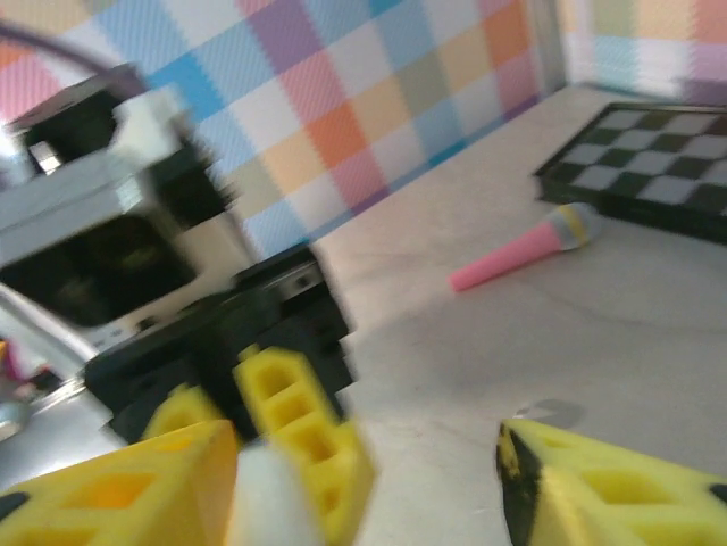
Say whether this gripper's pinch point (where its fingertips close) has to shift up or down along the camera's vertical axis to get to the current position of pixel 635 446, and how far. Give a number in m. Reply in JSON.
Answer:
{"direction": "down", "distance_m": 0.101}

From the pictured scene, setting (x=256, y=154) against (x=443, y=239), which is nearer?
(x=443, y=239)

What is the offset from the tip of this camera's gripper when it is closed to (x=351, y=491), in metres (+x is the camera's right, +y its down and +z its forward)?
(-0.003, 0.022, 0.024)

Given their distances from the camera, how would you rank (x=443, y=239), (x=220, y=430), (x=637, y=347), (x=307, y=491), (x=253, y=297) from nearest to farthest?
(x=220, y=430) → (x=307, y=491) → (x=253, y=297) → (x=637, y=347) → (x=443, y=239)

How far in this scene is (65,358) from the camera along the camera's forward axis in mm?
685

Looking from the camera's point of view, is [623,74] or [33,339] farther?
[623,74]

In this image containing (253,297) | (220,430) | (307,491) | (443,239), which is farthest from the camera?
(443,239)

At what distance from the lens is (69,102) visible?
172mm

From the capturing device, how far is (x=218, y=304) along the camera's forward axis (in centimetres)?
16.0

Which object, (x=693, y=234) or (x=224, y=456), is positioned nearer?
(x=224, y=456)

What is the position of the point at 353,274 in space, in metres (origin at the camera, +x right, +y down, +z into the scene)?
(-0.006, 0.000, 0.664)

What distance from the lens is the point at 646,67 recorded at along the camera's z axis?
0.668m

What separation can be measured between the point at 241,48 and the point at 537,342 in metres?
0.568

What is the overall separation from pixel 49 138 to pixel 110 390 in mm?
100

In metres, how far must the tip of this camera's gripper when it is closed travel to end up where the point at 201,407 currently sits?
0.064

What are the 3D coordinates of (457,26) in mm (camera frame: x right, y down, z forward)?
(166, -416, 744)

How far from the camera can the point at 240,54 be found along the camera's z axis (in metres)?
0.651

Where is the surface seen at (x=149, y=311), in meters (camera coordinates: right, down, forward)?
(-0.074, 0.013, 0.157)

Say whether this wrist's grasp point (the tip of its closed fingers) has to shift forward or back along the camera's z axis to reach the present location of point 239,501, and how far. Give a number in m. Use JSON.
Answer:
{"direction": "forward", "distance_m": 0.022}

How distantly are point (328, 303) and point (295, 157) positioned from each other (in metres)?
0.619

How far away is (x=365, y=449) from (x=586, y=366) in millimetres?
355

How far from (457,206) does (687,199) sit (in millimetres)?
296

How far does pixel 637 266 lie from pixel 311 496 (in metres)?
0.471

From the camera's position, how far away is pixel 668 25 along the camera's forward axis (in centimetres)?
60.7

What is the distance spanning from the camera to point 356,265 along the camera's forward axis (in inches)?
26.69

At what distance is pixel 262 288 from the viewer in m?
0.164

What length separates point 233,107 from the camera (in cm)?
68.2
